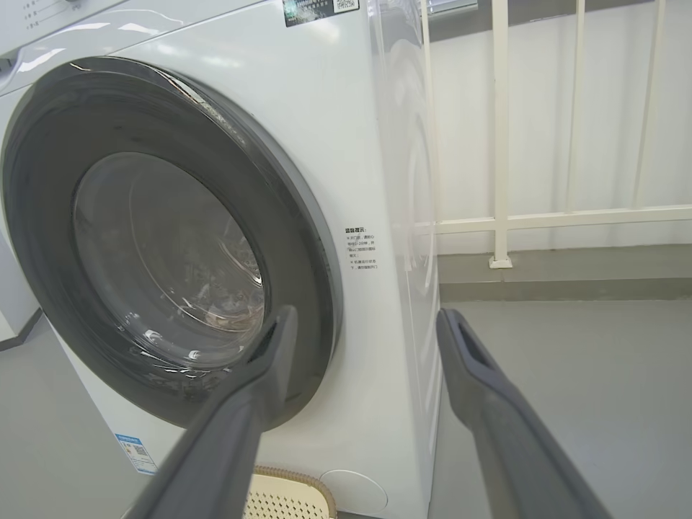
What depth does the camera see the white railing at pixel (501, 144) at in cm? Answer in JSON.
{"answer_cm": 95.1}
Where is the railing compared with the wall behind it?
The railing stands in front of the wall, on a low grey ledge.
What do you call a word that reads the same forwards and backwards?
A palindrome
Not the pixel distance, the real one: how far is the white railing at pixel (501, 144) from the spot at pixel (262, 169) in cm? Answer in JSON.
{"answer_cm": 84.4}
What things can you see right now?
I can see a front-loading washing machine, a railing, a wall, a grey floor, part of a woven-looking basket and my gripper's fingers.
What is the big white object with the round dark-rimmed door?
It is a front-loading washing machine.
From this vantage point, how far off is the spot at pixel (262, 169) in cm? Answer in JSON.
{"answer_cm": 31.6}
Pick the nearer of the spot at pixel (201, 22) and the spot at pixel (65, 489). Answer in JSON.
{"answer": "spot at pixel (201, 22)"}
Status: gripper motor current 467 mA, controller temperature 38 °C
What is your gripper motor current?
467 mA
